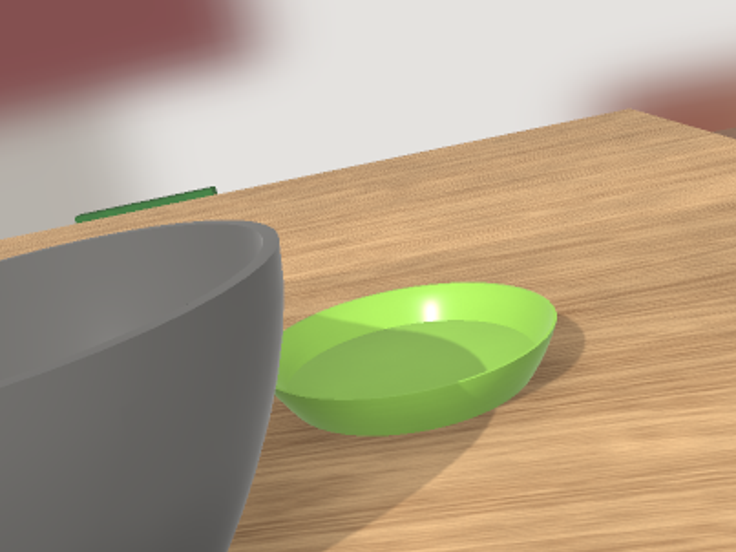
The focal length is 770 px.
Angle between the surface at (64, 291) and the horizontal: 76°
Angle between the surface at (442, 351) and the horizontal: 0°
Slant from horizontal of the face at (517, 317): 60°
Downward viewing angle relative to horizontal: 15°
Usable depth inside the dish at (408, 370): 13 millimetres
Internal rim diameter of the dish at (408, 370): 103 millimetres
